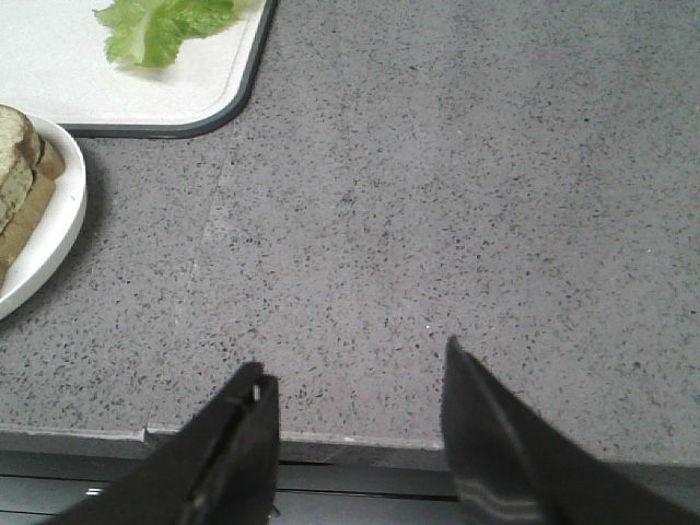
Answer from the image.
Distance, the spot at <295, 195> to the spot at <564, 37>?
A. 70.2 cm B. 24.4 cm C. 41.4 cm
B
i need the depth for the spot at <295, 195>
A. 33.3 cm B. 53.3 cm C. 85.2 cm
A
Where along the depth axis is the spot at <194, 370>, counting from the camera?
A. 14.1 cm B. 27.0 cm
B
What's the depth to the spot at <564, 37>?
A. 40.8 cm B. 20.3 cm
A
